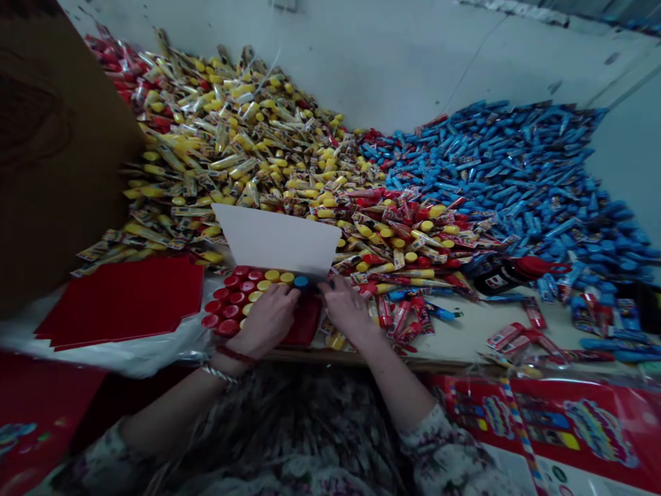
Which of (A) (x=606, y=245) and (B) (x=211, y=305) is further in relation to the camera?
(A) (x=606, y=245)

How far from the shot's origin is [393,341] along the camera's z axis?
0.428m

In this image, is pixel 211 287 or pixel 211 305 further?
pixel 211 287

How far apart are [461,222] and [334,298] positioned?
534mm

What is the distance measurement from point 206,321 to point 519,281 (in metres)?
0.630

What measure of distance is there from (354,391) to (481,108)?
52.57 inches

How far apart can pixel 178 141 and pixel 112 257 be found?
0.454m

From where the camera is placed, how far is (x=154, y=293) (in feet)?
1.609

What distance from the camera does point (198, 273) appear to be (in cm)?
48.1

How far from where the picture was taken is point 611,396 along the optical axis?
17.9cm

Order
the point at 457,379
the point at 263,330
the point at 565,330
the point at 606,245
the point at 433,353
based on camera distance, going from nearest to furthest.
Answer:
the point at 263,330
the point at 457,379
the point at 433,353
the point at 565,330
the point at 606,245

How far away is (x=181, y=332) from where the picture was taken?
40.7cm

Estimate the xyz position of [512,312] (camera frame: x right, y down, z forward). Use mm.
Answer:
(481, 225, 533)

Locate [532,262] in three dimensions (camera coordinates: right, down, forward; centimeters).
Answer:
(43.0, 4.1, 42.7)

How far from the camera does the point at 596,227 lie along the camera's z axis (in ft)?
2.165

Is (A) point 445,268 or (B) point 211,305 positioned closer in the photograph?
(B) point 211,305

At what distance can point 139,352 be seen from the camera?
0.388m

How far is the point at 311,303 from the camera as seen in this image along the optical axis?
448 mm

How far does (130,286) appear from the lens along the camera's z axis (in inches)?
19.71

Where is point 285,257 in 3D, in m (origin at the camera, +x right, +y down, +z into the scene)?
(-0.076, 0.023, 0.387)

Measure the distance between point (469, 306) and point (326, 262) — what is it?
42.7 centimetres

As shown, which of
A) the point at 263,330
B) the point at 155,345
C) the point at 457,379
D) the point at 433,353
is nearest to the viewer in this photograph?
the point at 263,330

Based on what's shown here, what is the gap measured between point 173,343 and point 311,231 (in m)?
0.365
